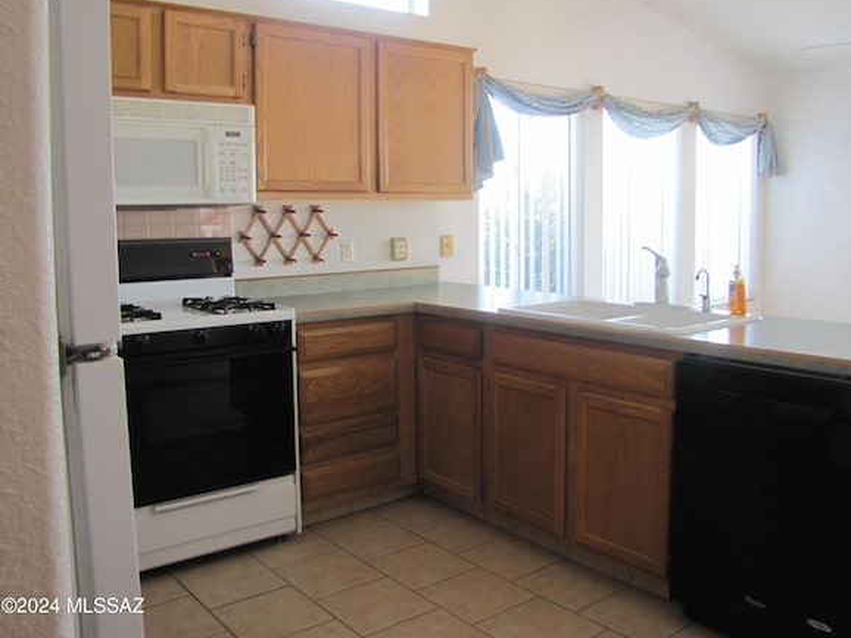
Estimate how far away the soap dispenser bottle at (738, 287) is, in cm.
306.6
